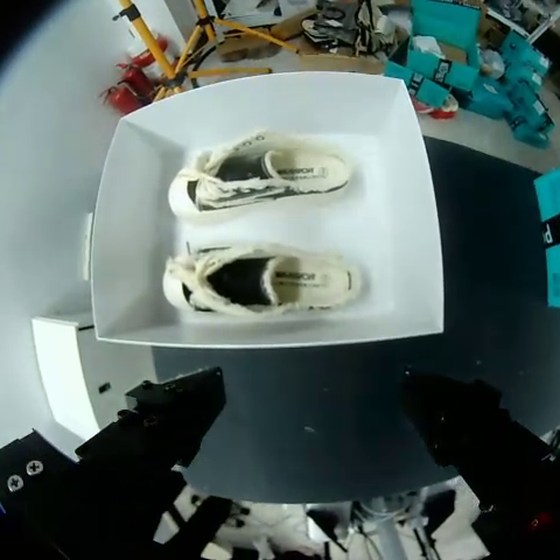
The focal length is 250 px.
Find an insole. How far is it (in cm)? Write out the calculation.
Position in the image: (306, 282)
Opposite edges: (310, 306), (313, 260)
Size in pixels = sqrt((313 - 310)^2 + (306 - 260)^2) = 46 px
True size: about 5.8 cm
Distance from the camera = focal length * true size / size in pixels = 250 * 5.8 / 46 = 31.5 cm
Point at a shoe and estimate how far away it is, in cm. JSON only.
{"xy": [243, 280], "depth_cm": 27.1}
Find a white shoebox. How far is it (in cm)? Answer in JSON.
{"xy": [383, 226], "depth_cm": 33.9}
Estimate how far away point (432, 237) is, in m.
0.219
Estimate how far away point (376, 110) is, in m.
0.271
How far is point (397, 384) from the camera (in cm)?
34.7
